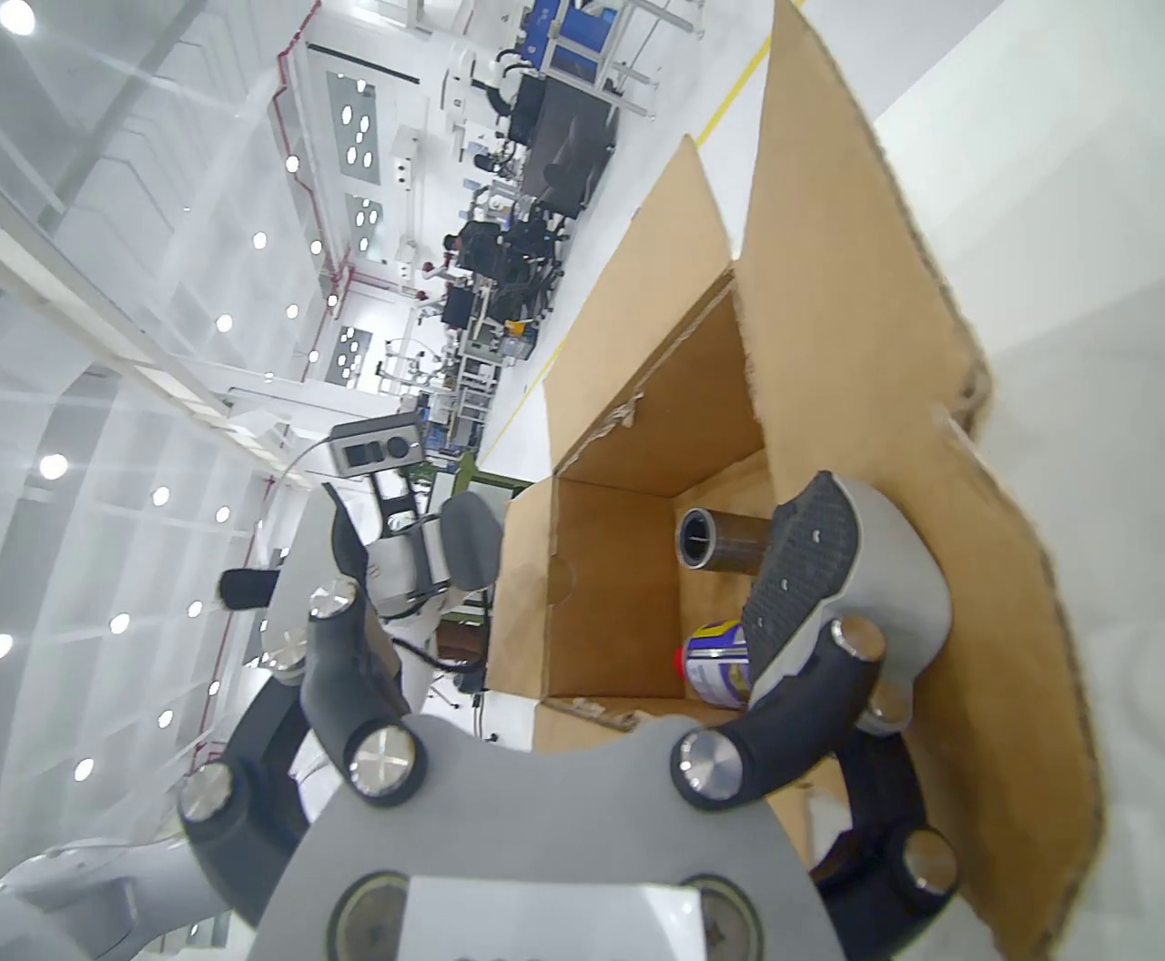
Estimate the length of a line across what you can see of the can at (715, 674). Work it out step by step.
Physical size ≈ 5.9 cm
Edge pixels: (708, 624), (720, 707)
Size in the image = √((720 - 708)² + (707 - 624)²) = 84 px
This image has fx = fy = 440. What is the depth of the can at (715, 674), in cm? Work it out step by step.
Distance = focal length · physical size / size in the image = 440 · 5.9 / 84 = 30.9 cm
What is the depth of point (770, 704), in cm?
6.4
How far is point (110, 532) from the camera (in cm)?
426.9
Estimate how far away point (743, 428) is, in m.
0.363
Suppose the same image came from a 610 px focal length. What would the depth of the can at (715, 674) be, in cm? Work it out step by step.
Distance = focal length · physical size / size in the image = 610 · 5.9 / 84 = 42.8 cm
